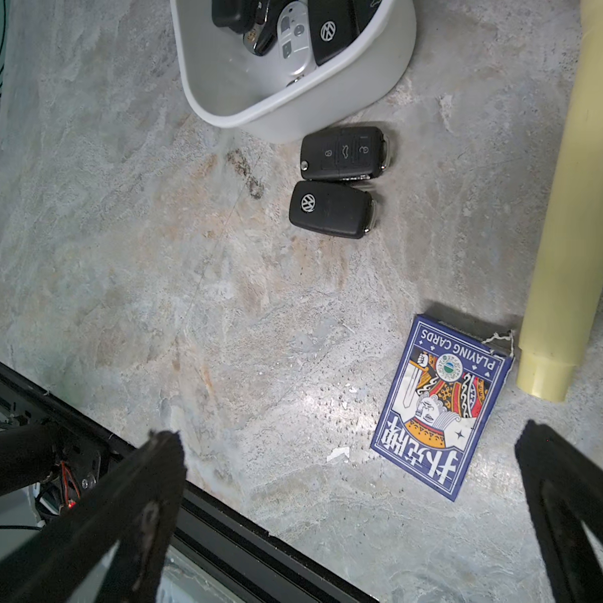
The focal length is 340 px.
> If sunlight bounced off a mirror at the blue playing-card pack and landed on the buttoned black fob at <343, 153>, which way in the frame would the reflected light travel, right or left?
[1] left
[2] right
1
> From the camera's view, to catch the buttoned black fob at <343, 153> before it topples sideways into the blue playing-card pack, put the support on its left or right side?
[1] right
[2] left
1
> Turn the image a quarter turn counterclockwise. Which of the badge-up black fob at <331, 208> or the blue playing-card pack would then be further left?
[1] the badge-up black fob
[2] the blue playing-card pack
1
